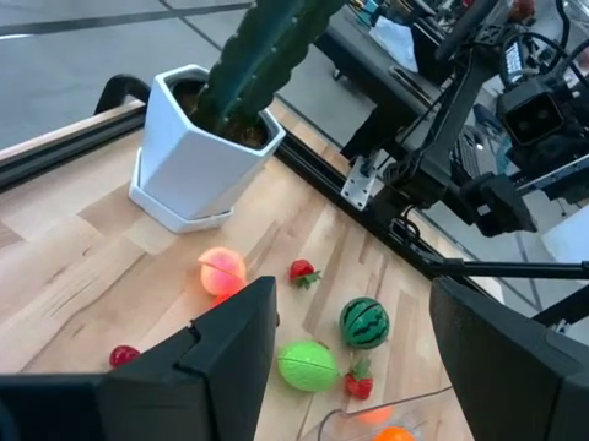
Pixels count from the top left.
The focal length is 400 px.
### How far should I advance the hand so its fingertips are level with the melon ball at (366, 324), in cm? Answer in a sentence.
Moving straight along its axis, the tool tip reaches the level of the melon ball at (366, 324) after 31.0 centimetres.

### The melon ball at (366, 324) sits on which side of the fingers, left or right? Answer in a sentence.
Relative to the end effector, the melon ball at (366, 324) falls on the right.

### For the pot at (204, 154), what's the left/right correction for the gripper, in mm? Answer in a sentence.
The lateral move that lines the hand up with the pot at (204, 154) is 121 millimetres left.

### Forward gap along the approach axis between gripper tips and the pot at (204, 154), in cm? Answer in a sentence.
Moving straight along its axis, the tool tip reaches the level of the pot at (204, 154) after 28.6 centimetres.

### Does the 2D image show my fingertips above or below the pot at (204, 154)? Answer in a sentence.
In the 2D image, the fingertips are below the pot at (204, 154).

